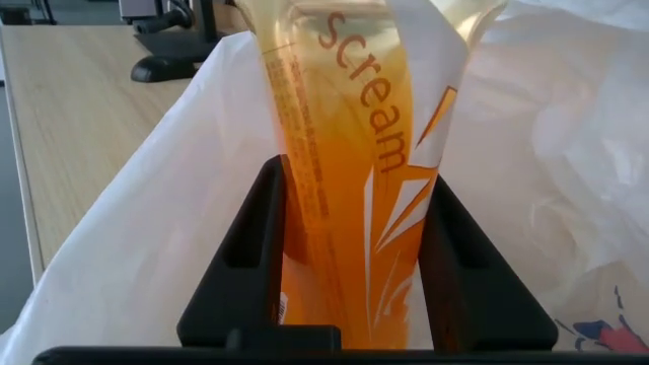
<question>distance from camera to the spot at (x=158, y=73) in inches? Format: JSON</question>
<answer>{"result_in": 17.3}</answer>
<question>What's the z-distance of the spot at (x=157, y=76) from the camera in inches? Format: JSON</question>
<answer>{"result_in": 17.3}</answer>
